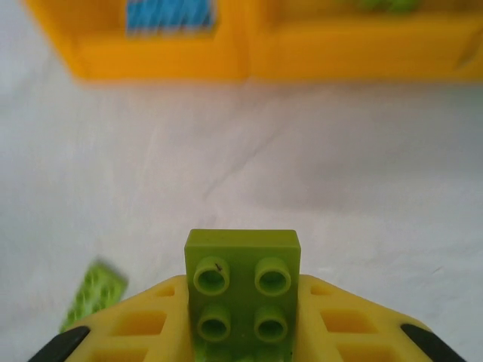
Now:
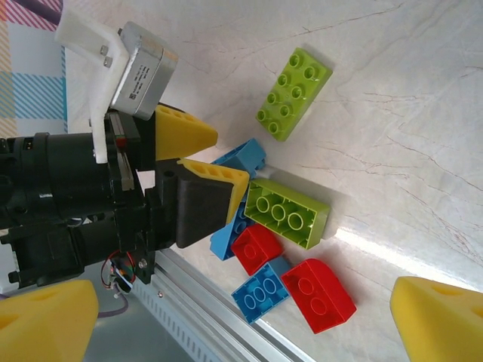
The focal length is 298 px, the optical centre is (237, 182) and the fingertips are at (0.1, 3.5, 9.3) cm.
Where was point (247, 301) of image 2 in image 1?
out of view
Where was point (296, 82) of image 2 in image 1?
[94, 300]
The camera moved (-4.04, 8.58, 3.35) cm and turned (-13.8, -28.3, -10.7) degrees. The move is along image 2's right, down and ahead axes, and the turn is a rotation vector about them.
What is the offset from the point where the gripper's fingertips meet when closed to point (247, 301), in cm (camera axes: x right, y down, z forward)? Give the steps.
In image 1: out of view, so can't triangulate
Depth ≈ 26.4 cm
Right of the camera ≈ 0.8 cm
Down from the camera ≈ 10.7 cm
From the fingertips = (right, down, depth) - fingertips = (0.8, 10.7, 26.4) - (0.1, 3.5, 9.3) = (0.7, 7.2, 17.1) cm
If I closed now, would that point be between the fingertips? no
